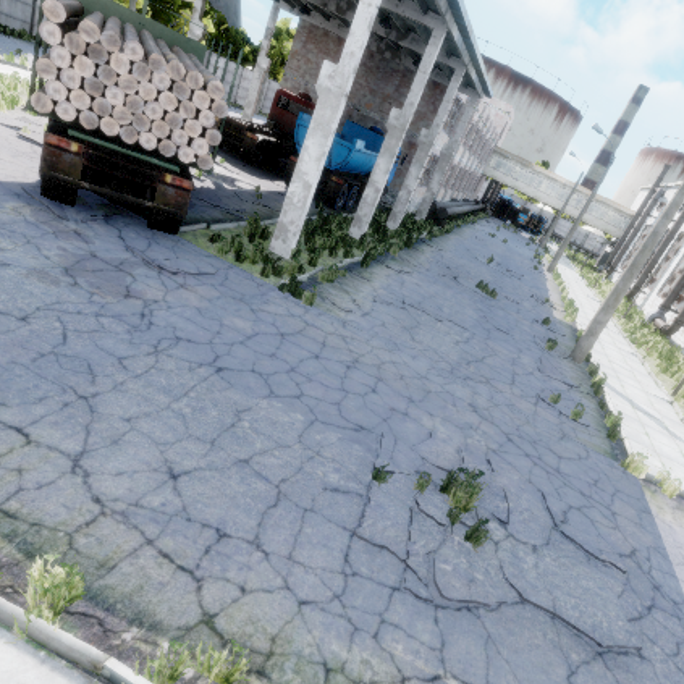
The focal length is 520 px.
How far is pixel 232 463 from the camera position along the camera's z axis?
6236mm

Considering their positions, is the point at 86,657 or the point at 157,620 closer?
the point at 86,657

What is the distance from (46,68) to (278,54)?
208ft

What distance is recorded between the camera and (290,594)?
4814mm

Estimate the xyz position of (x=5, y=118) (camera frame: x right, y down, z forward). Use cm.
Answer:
(-955, -628, 1635)

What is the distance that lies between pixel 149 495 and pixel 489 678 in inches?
151

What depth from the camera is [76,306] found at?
823 cm

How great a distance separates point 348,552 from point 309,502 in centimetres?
80

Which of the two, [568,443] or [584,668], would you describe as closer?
[584,668]

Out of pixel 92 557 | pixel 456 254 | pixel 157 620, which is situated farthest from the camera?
pixel 456 254

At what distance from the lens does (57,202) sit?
11759 mm

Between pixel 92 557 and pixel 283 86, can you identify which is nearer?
pixel 92 557

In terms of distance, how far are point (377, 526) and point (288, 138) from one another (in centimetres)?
2824

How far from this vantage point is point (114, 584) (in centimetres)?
433

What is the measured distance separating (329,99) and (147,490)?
436 inches

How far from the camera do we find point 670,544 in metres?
8.36

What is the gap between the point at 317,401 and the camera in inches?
327

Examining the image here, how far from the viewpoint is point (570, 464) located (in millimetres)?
9730

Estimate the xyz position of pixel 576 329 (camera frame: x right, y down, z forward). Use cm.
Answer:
(1080, -51, 2298)

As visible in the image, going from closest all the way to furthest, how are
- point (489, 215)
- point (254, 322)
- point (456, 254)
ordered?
point (254, 322) < point (456, 254) < point (489, 215)

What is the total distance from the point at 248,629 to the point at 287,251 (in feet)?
37.9

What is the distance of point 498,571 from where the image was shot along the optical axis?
614 cm

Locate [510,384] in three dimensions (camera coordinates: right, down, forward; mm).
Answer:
(4273, 1104, 12669)
